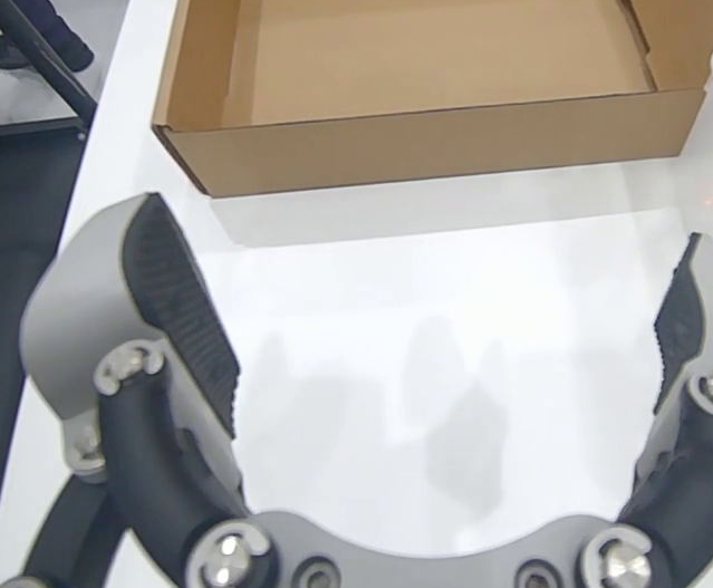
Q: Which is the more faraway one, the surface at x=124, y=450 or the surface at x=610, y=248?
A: the surface at x=610, y=248
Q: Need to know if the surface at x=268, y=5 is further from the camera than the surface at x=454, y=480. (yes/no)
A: yes
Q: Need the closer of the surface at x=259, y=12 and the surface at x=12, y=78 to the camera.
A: the surface at x=259, y=12
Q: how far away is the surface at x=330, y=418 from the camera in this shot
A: 0.275 m
